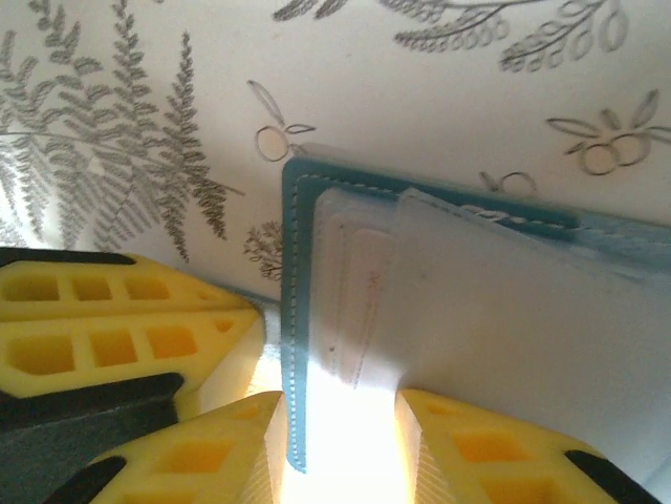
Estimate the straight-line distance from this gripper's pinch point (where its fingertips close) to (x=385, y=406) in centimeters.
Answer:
1.2

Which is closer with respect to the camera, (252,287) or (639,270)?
(639,270)

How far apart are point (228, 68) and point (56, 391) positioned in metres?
0.071

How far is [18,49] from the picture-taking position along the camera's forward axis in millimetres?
119

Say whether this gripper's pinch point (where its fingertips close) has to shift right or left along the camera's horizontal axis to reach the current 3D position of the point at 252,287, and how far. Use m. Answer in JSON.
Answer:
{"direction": "left", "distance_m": 0.025}

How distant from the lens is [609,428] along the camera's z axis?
2.98 inches

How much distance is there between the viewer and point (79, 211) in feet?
0.457

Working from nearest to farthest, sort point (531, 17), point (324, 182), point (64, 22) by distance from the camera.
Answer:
point (531, 17) < point (324, 182) < point (64, 22)

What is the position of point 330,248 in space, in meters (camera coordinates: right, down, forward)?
(-0.002, -0.001, 0.088)

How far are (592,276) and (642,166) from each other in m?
0.019

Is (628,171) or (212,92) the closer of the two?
(628,171)

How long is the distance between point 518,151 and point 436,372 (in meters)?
0.047

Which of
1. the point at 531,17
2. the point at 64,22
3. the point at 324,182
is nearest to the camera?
the point at 531,17

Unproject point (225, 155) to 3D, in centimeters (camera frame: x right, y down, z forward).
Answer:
(-2.7, -2.3, 9.9)

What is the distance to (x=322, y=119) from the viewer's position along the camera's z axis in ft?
0.275

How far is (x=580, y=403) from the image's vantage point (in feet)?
0.249

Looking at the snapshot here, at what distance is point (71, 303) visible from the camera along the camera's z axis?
0.290 ft

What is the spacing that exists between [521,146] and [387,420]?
0.071 metres

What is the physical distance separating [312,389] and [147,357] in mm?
45

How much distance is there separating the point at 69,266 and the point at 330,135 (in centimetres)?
7.1

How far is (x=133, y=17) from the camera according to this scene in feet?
0.313

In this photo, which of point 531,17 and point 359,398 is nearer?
point 531,17

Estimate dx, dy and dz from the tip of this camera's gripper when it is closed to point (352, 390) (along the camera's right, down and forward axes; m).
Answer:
(0.002, -0.001, 0.009)

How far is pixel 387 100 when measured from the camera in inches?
3.00

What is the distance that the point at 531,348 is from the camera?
0.076 meters

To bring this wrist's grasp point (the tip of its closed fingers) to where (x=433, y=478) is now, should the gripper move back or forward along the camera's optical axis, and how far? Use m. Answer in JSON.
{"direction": "back", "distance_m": 0.029}

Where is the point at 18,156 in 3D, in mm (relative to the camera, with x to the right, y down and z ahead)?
(-113, -33, 143)
